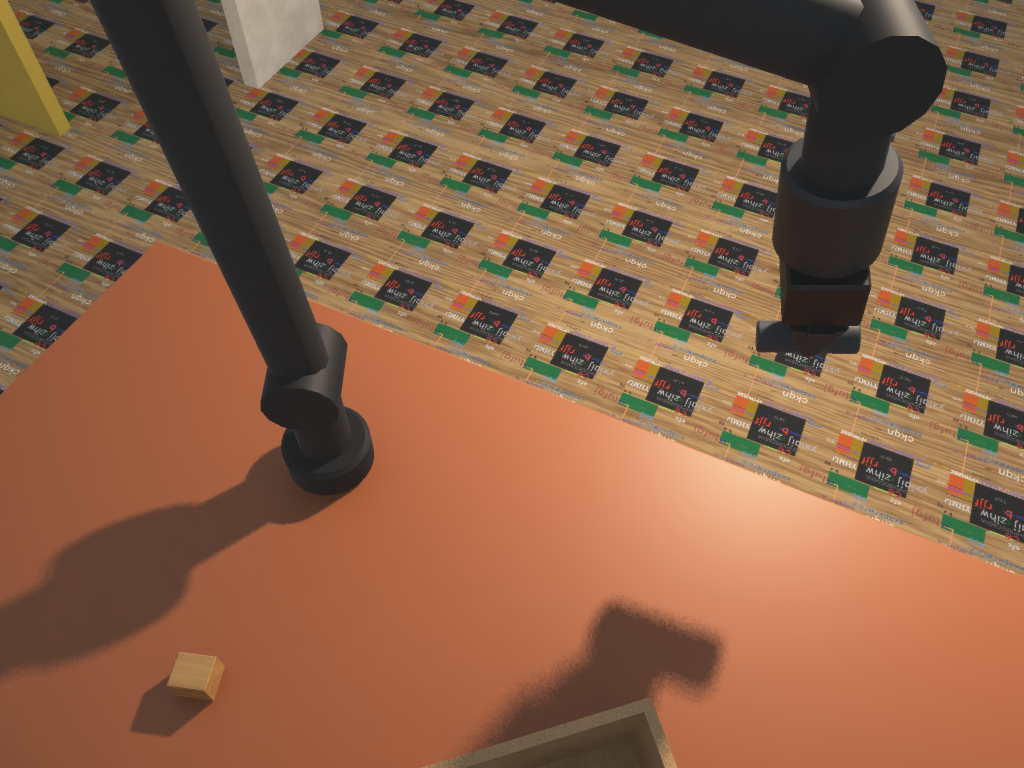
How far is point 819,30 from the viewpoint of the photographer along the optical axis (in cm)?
37.5

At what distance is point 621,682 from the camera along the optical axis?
24.39 inches

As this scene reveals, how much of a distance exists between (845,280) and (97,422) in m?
0.63

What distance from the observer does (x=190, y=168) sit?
439 millimetres

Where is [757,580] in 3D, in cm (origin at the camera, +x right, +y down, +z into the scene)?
(19.7, 15.8, 66.8)

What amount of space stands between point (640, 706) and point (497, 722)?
0.392 ft

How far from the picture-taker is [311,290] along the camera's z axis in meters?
1.81

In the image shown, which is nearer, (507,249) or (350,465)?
(350,465)

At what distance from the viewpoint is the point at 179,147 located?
1.405 ft

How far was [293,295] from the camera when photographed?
539 mm

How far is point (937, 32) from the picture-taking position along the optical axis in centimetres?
243.8

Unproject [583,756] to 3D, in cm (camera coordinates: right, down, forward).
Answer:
(5.0, 26.3, 58.6)

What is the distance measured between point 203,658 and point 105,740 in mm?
86

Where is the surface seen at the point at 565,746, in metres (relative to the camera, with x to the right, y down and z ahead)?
(0.036, 0.241, 0.551)

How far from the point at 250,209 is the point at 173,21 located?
11.4 centimetres

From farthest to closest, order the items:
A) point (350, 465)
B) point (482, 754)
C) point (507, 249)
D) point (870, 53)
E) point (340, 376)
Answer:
point (507, 249), point (350, 465), point (340, 376), point (482, 754), point (870, 53)

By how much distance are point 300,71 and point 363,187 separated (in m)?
0.52

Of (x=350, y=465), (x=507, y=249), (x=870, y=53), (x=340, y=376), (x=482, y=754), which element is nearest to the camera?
(x=870, y=53)

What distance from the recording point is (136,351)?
794 millimetres

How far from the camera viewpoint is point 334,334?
62.9cm

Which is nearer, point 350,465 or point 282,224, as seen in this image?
point 350,465

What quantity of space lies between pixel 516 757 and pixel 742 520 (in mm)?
282

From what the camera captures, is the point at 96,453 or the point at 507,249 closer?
the point at 96,453
